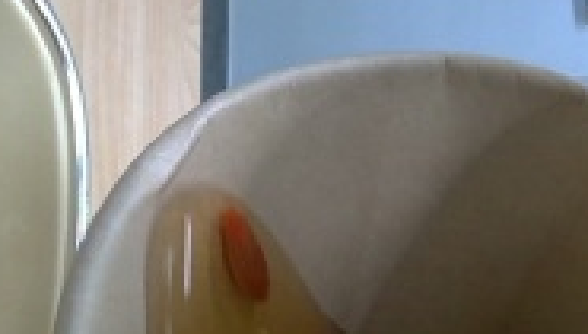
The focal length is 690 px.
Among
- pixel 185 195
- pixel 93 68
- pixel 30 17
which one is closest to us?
pixel 185 195

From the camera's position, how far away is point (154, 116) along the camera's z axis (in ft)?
1.433

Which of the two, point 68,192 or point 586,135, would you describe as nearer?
point 586,135

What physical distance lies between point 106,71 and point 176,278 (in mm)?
334

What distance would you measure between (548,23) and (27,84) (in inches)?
55.24

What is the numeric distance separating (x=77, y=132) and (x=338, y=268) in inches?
3.32

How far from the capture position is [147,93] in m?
0.435

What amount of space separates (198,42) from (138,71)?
8.4 centimetres

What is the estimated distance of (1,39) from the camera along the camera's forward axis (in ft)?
0.529

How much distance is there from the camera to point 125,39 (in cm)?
41.9

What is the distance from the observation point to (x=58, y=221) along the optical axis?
0.537 ft

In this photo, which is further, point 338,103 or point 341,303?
point 341,303

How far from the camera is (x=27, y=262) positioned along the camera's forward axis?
16.3cm

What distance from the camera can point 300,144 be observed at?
0.308 feet

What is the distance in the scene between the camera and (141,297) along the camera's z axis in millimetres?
77

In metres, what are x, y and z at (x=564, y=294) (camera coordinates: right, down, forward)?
(0.040, 0.019, 0.099)

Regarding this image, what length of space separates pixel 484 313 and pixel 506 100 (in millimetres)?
42

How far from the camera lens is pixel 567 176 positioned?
0.093m

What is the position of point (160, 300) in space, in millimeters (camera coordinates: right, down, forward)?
(-15, 16, 80)

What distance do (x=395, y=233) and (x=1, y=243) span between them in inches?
3.93

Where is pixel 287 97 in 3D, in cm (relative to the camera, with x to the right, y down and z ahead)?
(-0.1, -0.9, 9.0)

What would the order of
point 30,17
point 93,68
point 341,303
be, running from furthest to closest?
point 93,68 > point 30,17 > point 341,303
